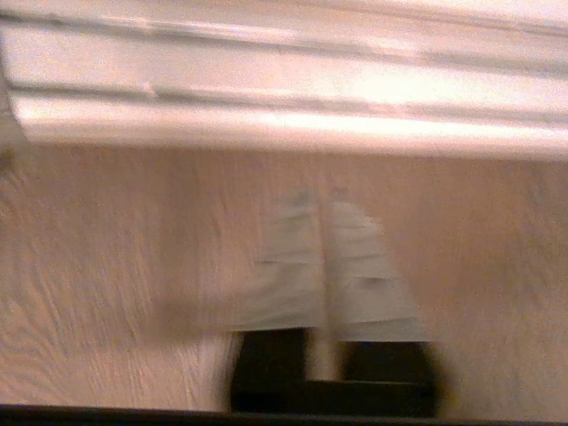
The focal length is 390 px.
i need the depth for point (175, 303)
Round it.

39 cm.

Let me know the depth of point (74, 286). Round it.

36 cm.

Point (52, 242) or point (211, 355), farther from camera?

Point (211, 355).

